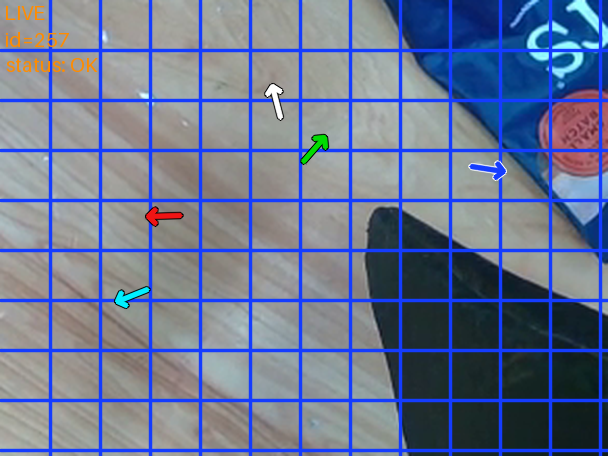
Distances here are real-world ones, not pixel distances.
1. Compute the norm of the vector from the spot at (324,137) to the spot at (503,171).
6.5 cm
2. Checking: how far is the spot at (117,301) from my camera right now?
27.7 cm
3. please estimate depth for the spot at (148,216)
27.6 cm
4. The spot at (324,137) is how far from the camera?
28.7 cm
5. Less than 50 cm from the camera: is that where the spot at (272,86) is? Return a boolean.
True
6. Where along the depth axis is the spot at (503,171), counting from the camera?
30.2 cm
